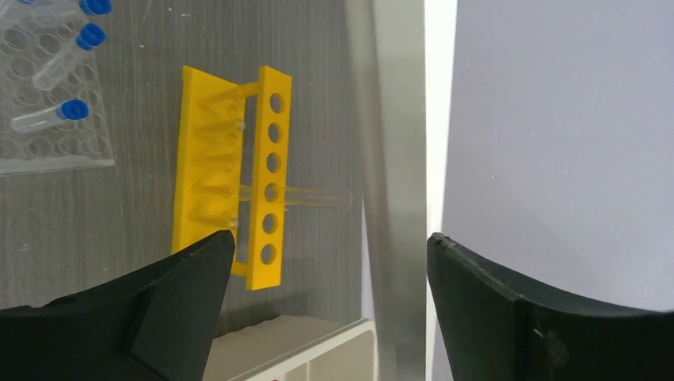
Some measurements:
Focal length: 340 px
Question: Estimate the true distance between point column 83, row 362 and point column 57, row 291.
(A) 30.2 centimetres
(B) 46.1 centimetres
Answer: A

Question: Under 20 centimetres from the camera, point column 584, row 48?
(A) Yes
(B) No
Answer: B

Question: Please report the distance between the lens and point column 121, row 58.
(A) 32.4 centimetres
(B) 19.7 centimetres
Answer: A

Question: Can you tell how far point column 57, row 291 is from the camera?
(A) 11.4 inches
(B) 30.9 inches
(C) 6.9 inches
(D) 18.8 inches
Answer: A

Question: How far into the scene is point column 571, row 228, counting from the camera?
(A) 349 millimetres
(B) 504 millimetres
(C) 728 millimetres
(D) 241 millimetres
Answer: B

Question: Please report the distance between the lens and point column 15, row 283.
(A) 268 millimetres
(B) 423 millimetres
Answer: A

